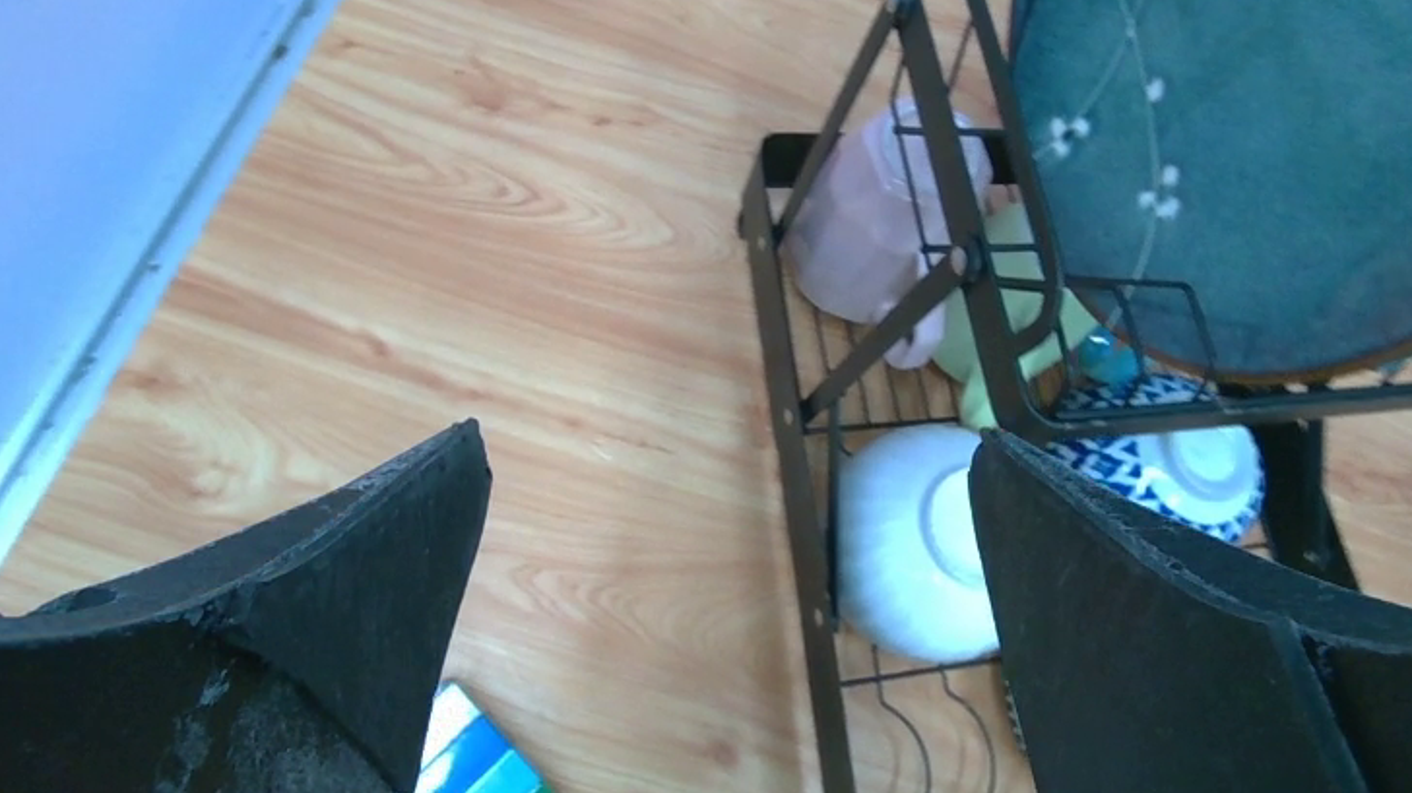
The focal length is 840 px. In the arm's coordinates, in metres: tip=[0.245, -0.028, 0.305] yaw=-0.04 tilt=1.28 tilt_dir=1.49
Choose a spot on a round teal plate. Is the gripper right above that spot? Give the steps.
Round teal plate: at (1279, 28)
Going straight down, the gripper lands at: (634, 602)
Error right in the image ≈ 0.171 m
Error up in the image ≈ 0.148 m
Image right, in the arm's axes = (cos(yaw), sin(yaw)) = (cos(-0.04), sin(-0.04)) = (0.999, -0.040)
Image up, in the arm's axes = (-sin(yaw), cos(yaw)) = (0.040, 0.999)
Move = error right × image right + error up × image up = 0.171 × (0.999, -0.040) + 0.148 × (0.040, 0.999) = (0.177, 0.141) m
Goal = tip + move = (0.245, -0.028) + (0.177, 0.141) = (0.422, 0.113) m
Length of the move = √(0.177² + 0.141²) = 0.226 m
Lined up (within 0.02 m)? 0.226 ≥ 0.02, so no
